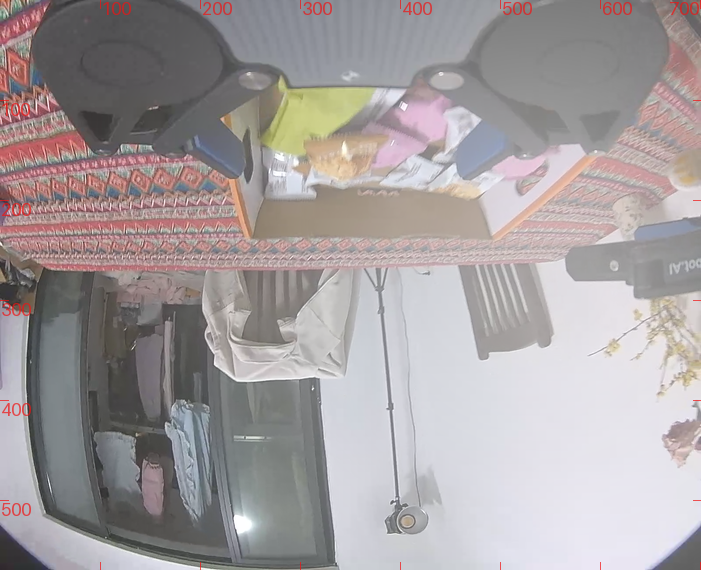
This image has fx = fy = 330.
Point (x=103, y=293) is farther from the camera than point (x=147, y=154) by 262 centimeters.
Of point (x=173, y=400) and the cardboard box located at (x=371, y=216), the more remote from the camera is point (x=173, y=400).
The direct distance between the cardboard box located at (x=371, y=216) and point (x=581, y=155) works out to 25 centimeters.
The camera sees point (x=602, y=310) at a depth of 63 centimeters.
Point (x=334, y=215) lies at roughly 39 centimeters from the camera.
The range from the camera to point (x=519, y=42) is 4 centimeters.
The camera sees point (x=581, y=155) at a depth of 25 centimeters.
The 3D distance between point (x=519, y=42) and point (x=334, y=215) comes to 35 centimeters.
